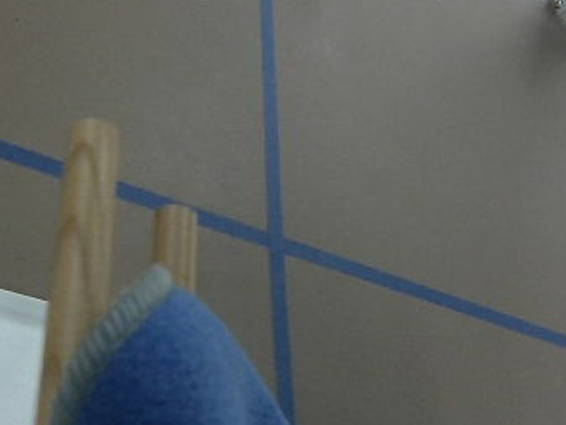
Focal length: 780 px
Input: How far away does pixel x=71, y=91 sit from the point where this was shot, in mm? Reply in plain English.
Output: From where the picture was taken, pixel x=71, y=91 is about 394 mm away.
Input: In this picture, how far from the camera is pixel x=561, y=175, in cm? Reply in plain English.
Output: The depth of pixel x=561, y=175 is 67.6 cm.
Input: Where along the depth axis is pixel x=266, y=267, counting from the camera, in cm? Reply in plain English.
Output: The z-distance from the camera to pixel x=266, y=267 is 42.5 cm.
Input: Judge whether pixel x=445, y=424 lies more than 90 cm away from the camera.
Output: no
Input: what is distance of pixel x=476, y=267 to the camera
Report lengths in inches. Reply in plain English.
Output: The distance between the lens and pixel x=476, y=267 is 21.3 in.
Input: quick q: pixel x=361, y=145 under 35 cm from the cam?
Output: no
